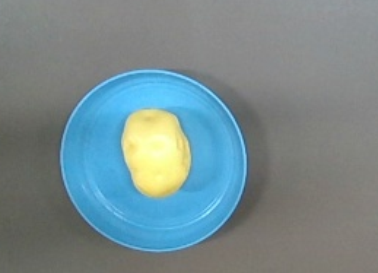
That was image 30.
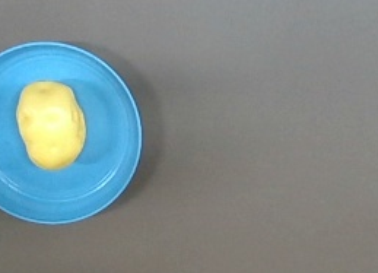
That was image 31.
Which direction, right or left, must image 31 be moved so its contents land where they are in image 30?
right
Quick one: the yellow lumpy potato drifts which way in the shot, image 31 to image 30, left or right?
right
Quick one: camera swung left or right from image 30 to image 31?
right
